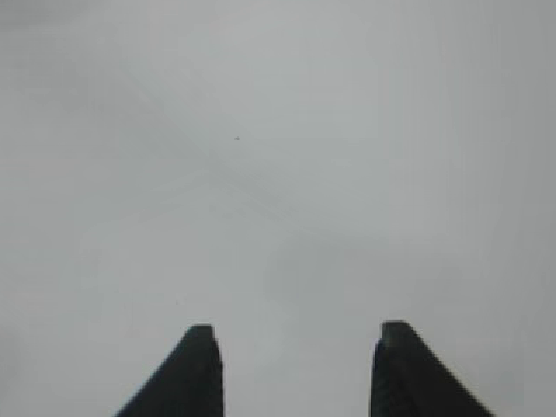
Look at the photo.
Input: Tell me which of the surface at (10, 121) and the surface at (318, 379) sits nearer to the lens.
Output: Closer: the surface at (10, 121)
Input: Depth to the surface at (395, 351), please. In m, please.
Output: Maybe 0.103 metres.
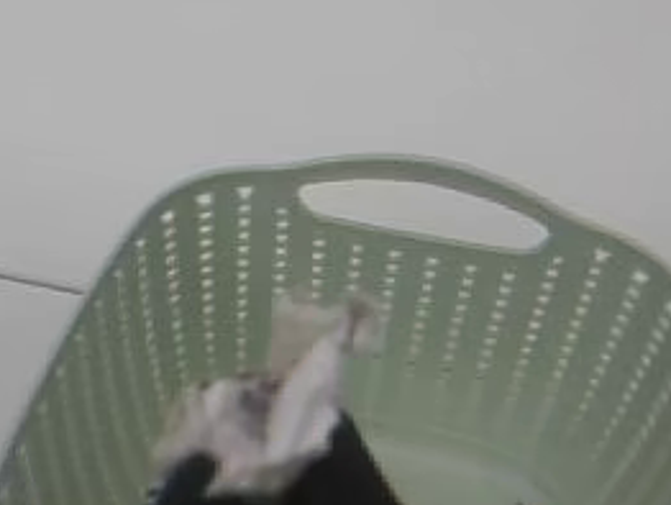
Input: Tell me which of the surface at (449, 124) and the surface at (49, 470) sits nearer to the lens.
Output: Closer: the surface at (49, 470)
Input: Depth to the surface at (85, 83), please. In m, please.
Output: Maybe 0.503 metres.
